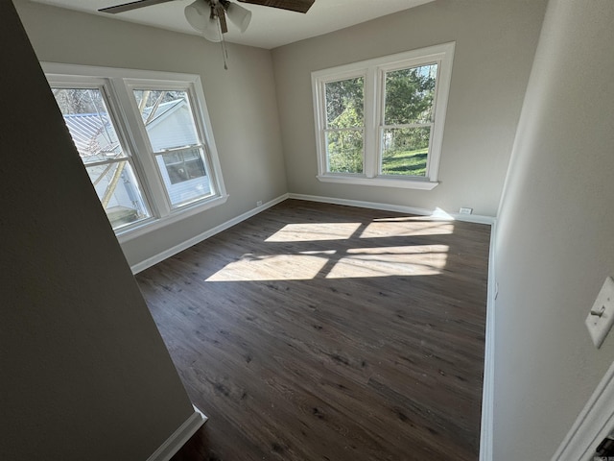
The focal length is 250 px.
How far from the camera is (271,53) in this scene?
4.06 meters

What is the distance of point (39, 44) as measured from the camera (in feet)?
6.70

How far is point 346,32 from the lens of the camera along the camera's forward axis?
3.31m

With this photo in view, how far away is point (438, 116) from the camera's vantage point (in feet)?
10.2

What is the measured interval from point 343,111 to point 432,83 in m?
1.24

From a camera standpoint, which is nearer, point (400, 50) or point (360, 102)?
point (400, 50)

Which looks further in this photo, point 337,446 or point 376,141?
point 376,141

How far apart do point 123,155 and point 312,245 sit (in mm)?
2361

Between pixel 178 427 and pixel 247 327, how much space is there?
0.78m

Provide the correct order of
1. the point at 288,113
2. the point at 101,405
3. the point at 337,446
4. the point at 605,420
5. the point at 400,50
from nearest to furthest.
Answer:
the point at 605,420
the point at 101,405
the point at 337,446
the point at 400,50
the point at 288,113

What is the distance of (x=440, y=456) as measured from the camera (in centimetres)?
118

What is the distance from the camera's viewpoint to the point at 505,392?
1.10m

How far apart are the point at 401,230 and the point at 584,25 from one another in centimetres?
256

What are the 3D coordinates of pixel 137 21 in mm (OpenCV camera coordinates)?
(-1711, -2108, 2529)

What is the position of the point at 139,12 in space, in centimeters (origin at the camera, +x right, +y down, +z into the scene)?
(-157, -204, 235)

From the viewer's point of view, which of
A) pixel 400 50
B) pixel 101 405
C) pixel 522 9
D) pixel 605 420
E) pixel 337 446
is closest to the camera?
pixel 605 420

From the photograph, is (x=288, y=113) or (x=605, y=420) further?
(x=288, y=113)

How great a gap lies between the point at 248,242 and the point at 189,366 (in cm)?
185

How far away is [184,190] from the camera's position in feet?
11.2

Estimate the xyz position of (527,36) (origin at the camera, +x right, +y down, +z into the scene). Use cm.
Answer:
(215, -188, 244)

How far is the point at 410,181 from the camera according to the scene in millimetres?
3600

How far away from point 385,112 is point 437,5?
117cm

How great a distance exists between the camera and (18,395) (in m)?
0.78
